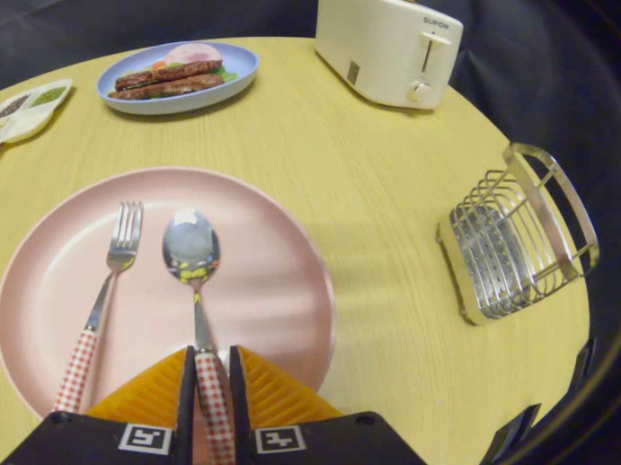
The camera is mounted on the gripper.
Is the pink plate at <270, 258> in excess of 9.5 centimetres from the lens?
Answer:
Yes
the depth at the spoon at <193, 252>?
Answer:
About 17.0 centimetres
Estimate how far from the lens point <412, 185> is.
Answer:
About 26.1 centimetres
